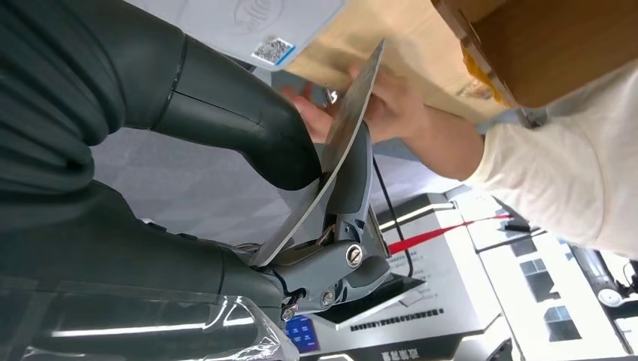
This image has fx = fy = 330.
### Can you estimate how far the spot at [490, 31] is from the spot at [405, 65] (centimeters)?
15.3 cm

### Can you estimate how far the spot at [485, 104] is from the spot at [493, 25] (centimeters)?
33.6 cm

### Can you estimate how far the spot at [544, 93] is from the spot at [614, 66] (centimeters)?
2.7 cm

### How far does the spot at [614, 66] lie from the point of view of this shot (centimeters)?
14.4 cm

### I wonder if the spot at [544, 93] is further away from the camera than the spot at [485, 104]. Reply YES or NO.
NO

